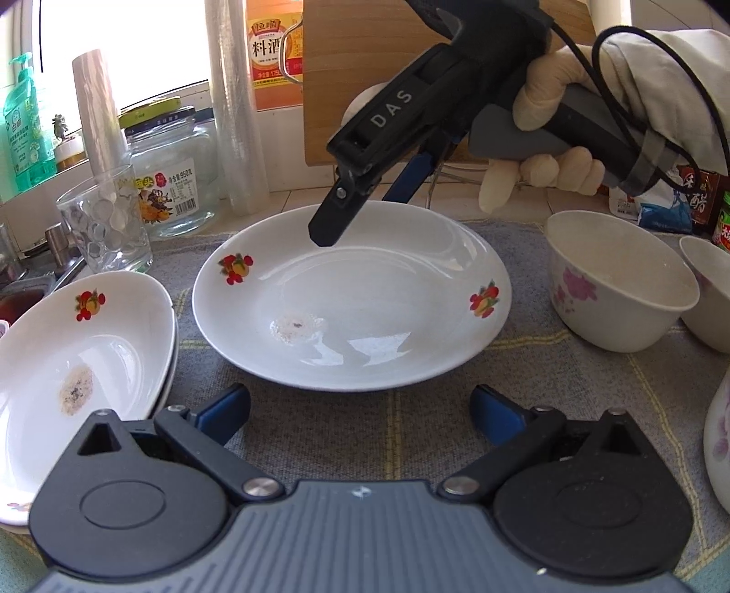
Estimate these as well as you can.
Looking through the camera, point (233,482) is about 60 mm away.
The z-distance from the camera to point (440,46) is 119 mm.
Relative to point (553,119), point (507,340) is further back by 43 mm.
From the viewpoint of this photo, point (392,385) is 124 mm away.
